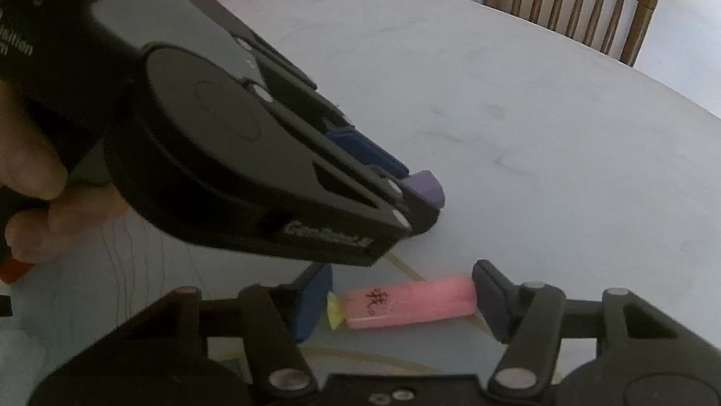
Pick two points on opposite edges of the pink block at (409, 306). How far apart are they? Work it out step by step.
Actual size ≈ 1.6 cm
Endpoints: (407, 283), (412, 323)
Apparent size = √((412 − 407)² + (323 − 283)²) = 40 px
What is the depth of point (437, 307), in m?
0.140
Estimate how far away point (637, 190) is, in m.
0.208
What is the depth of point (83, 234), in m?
0.175
